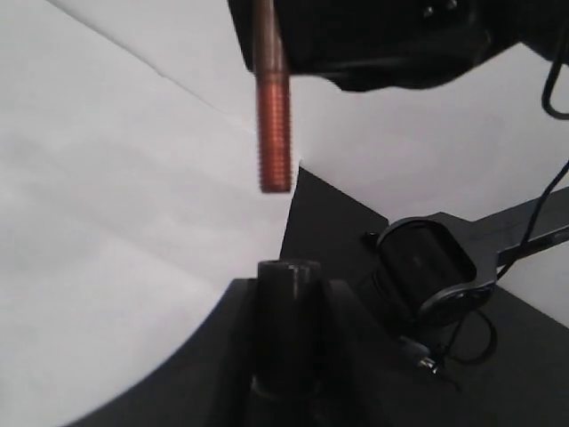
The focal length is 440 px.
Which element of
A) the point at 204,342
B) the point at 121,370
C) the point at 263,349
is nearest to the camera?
the point at 204,342

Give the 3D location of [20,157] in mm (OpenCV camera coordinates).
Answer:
(-264, -37, 443)

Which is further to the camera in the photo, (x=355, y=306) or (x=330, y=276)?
(x=330, y=276)

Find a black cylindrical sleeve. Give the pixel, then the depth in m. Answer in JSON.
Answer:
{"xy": [290, 302], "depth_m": 0.107}

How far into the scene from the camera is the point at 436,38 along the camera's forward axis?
0.478ft

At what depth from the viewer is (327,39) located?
0.470 feet

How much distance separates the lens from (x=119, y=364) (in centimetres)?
34.3

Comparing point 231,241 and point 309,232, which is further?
point 309,232

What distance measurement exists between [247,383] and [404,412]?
48 mm

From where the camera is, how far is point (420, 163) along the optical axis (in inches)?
27.43

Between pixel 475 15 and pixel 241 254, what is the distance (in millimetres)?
399

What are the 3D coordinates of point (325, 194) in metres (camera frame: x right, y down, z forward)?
(0.066, 0.000, 0.713)

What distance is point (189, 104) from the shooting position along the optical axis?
0.696 m

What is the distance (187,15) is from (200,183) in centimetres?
27.7

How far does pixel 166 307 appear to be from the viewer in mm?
401

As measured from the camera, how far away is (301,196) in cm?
66.9

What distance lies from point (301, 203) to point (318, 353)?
0.546 metres

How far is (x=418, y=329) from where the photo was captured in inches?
16.68
